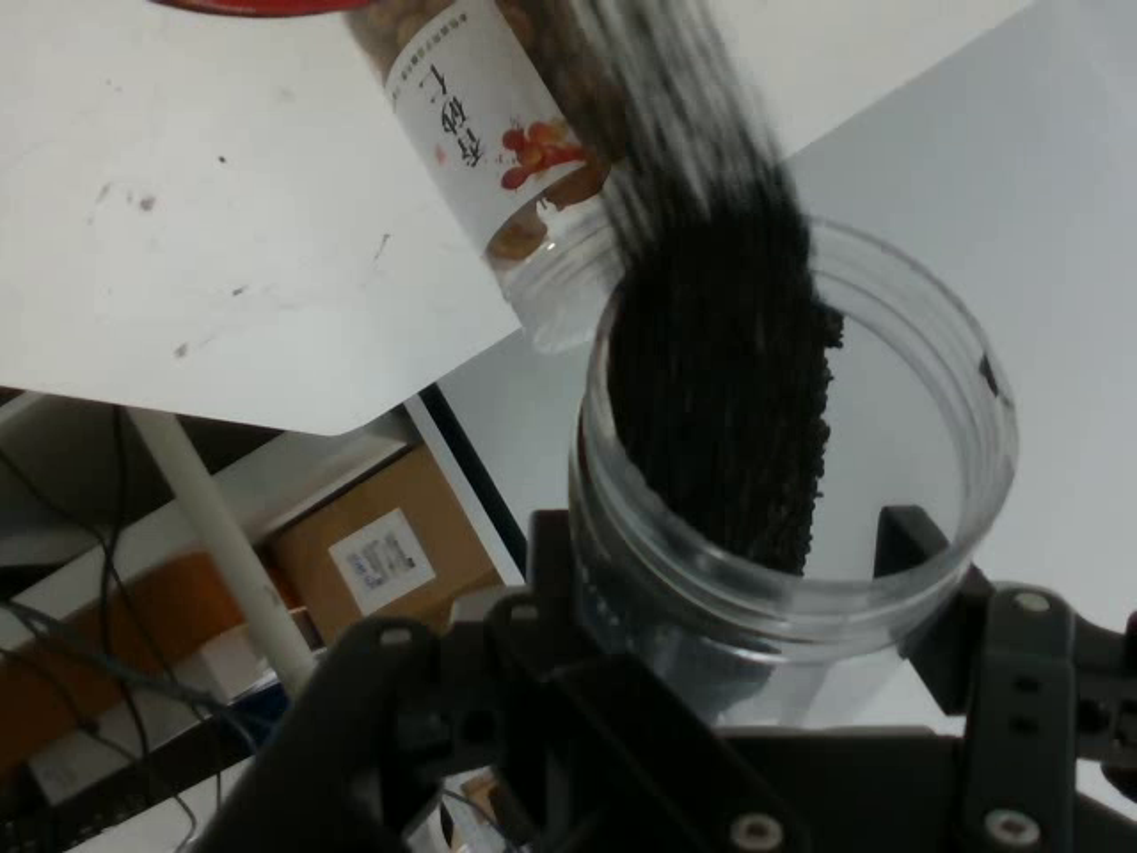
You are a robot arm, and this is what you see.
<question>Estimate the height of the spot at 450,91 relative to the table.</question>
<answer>It's 2.0 inches up.</answer>
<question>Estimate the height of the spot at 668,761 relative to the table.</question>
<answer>Its height is 8.3 inches.</answer>
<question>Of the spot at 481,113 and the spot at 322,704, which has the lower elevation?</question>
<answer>The spot at 481,113 is lower.</answer>
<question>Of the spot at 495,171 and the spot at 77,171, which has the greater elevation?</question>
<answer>It's the spot at 495,171.</answer>
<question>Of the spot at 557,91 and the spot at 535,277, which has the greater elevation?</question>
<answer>The spot at 535,277 is higher.</answer>
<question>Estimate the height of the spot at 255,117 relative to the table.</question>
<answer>Its height is 0.0 inches.</answer>
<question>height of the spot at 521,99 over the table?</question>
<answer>Its height is 2.6 inches.</answer>
